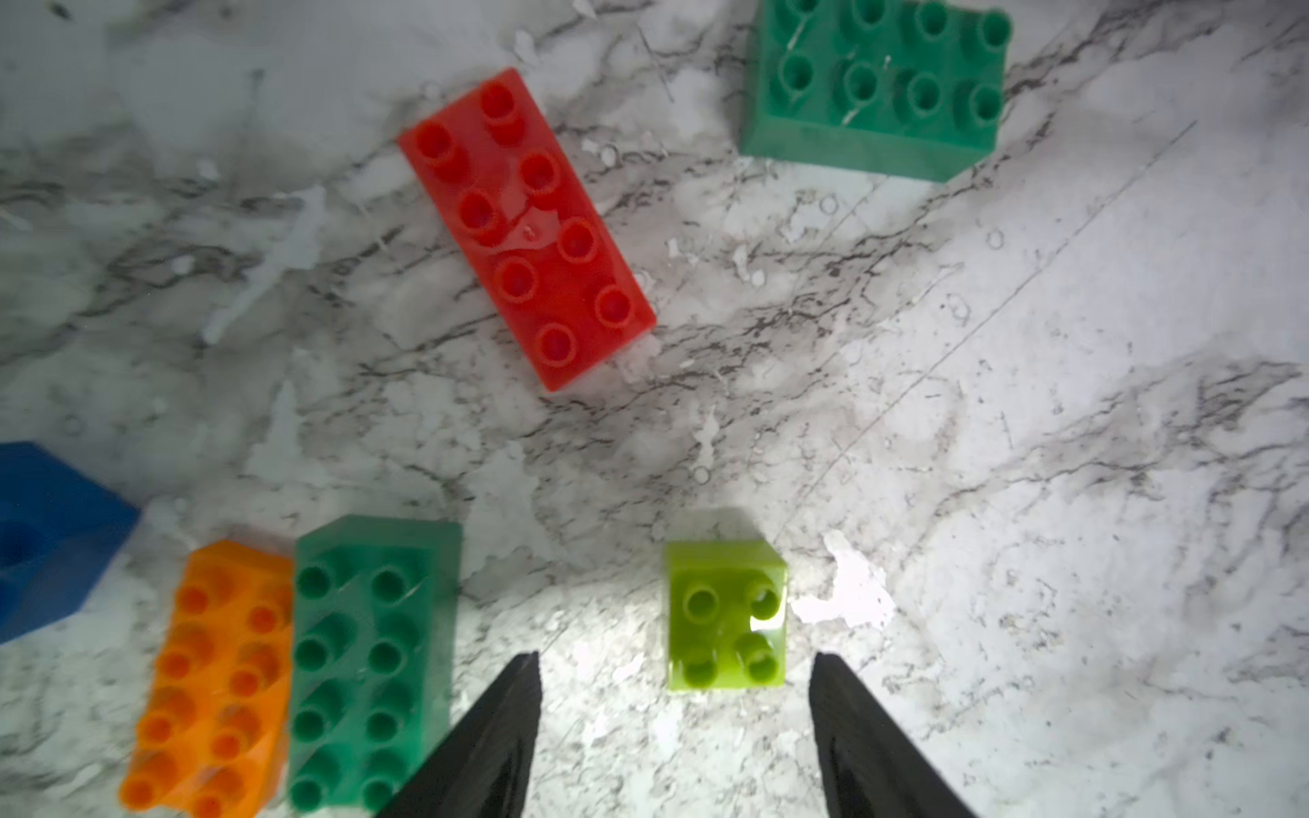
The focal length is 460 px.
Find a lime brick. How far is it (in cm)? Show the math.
Position in the image: (725, 577)
Edges: (669, 616), (784, 613)
Size in the image = √((784 − 669)² + (616 − 613)²) = 115 px
True size ≈ 2.8 cm
Depth = focal length × true size / size in the image = 460 × 2.8 / 115 = 11.2 cm
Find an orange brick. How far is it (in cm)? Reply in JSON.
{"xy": [211, 742], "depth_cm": 11.2}
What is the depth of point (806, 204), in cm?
12.5
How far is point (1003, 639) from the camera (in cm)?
14.4
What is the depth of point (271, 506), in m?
0.117
